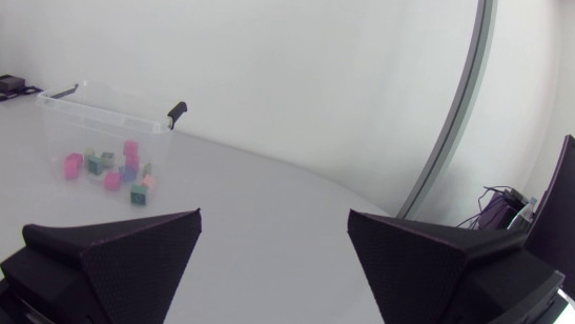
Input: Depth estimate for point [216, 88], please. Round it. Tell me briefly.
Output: Its depth is about 71 centimeters.
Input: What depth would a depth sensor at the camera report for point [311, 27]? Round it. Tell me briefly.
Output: It's 65 centimeters away.
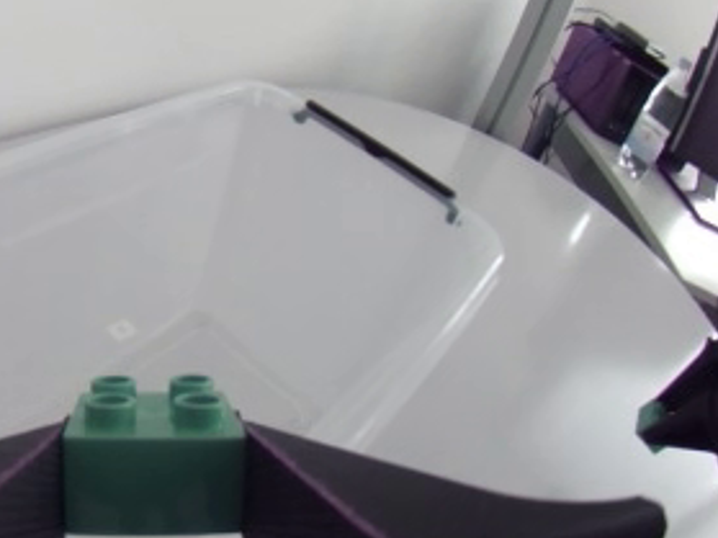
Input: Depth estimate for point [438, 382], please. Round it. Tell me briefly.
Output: Its depth is about 48 centimeters.
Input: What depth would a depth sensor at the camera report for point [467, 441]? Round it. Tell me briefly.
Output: It's 45 centimeters away.
